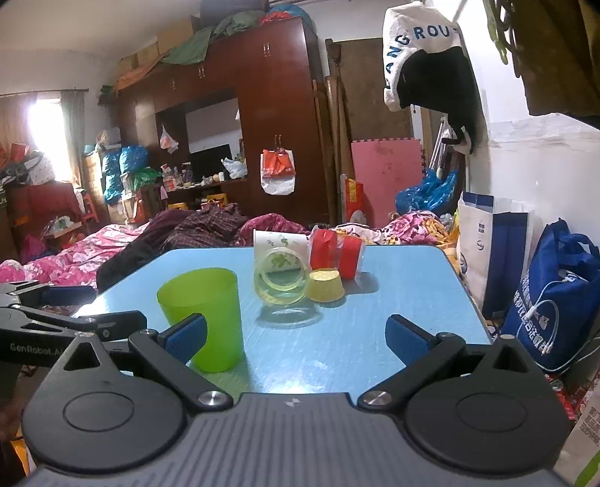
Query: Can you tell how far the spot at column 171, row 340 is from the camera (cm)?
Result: ~10.0 centimetres.
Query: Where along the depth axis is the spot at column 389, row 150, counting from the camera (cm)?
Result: ~264.3 centimetres.
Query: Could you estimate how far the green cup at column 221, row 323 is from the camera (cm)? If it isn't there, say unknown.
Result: ~22.0 centimetres.
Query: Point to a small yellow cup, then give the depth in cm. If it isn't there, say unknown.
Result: column 326, row 284, 33.3 centimetres
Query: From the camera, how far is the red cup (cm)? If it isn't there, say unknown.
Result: ~36.4 centimetres.
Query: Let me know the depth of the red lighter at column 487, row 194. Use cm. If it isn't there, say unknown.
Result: unknown
